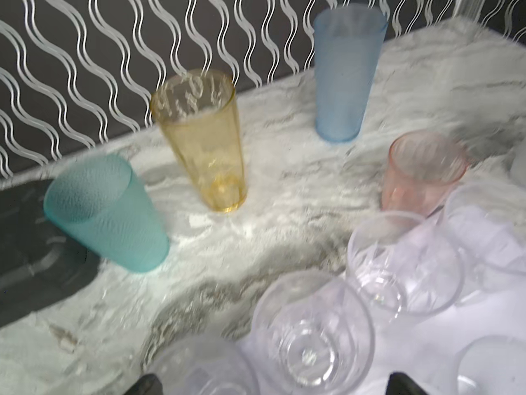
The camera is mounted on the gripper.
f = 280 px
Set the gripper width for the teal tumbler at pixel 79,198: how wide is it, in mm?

approx. 75 millimeters

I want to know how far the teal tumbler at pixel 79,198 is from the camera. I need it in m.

approx. 0.275 meters

